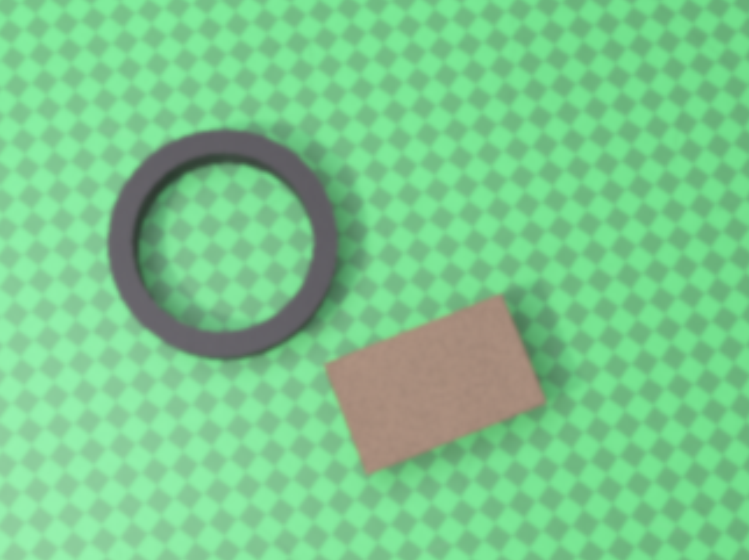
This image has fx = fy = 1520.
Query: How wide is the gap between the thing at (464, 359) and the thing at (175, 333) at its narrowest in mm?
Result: 19 mm
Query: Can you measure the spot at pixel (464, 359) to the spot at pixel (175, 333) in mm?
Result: 120 mm
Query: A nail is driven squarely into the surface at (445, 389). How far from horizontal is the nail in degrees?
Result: 90°
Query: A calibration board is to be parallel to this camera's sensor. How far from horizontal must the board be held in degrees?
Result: 7°
